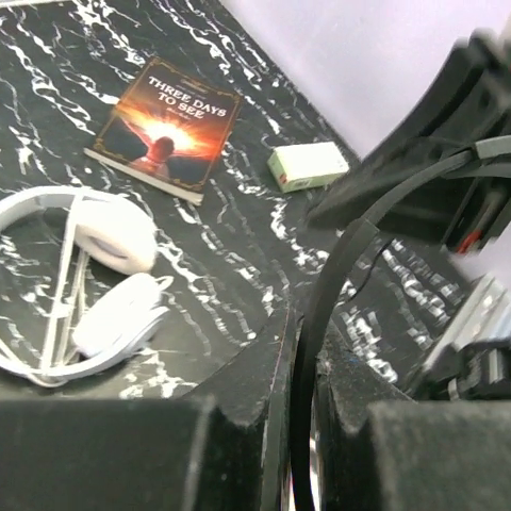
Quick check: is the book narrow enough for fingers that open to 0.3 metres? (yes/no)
Yes

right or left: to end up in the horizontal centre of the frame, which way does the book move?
Right

